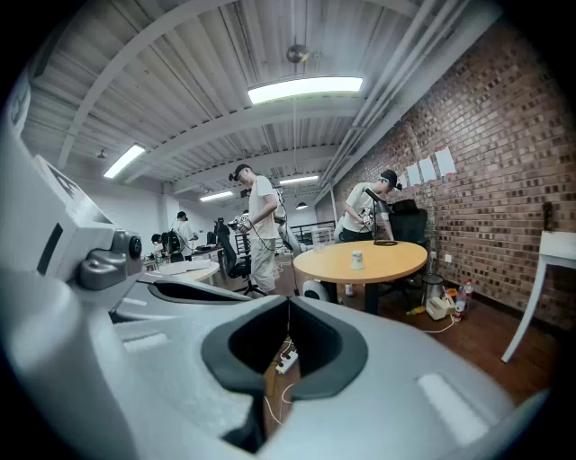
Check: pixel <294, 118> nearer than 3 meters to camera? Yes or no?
Yes
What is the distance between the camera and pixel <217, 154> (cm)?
294.5 centimeters
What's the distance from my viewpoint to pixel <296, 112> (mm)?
1727 millimeters
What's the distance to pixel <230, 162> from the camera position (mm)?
3476 millimeters
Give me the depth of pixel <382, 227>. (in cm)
257.4 centimeters
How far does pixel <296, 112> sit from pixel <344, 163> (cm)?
285.7 centimeters
